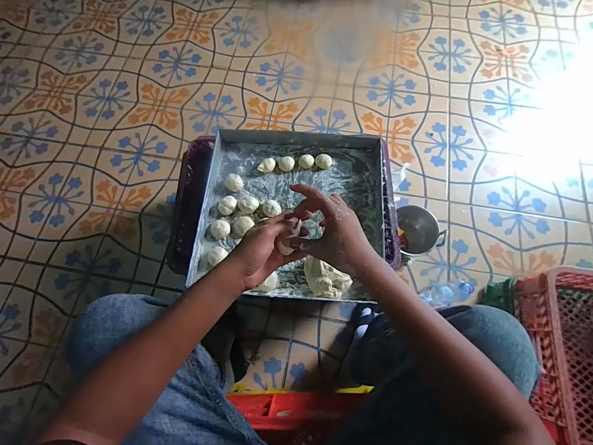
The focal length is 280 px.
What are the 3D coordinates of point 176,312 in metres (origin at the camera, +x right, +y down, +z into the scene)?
(-0.155, 0.116, 0.363)

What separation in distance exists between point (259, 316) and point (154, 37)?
1401mm

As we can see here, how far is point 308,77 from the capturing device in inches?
50.66

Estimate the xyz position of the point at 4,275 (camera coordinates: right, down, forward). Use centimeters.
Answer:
(-105.4, 19.0, 101.4)

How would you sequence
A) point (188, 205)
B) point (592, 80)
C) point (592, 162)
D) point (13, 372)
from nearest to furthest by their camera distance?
point (188, 205), point (13, 372), point (592, 162), point (592, 80)

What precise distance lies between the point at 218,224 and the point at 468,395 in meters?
0.595

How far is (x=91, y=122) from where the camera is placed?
1.199m

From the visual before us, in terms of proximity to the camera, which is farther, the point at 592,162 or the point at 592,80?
the point at 592,80

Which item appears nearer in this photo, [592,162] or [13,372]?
[13,372]

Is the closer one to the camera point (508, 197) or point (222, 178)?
point (222, 178)

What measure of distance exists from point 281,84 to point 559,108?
4.045 ft

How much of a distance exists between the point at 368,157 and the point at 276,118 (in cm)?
54.8

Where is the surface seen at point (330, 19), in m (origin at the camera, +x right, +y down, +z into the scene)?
(0.174, -1.029, 1.429)

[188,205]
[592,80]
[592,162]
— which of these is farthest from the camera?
[592,80]

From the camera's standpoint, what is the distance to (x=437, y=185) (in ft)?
3.591

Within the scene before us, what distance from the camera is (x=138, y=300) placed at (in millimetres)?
440

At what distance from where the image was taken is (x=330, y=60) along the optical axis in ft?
4.333

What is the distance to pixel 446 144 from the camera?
115.9 centimetres

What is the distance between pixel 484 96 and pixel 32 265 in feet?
6.363

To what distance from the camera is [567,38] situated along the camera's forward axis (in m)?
1.374

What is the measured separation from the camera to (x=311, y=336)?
0.921m

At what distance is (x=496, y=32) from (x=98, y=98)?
1.887 m

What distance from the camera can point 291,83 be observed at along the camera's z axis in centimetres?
127.5
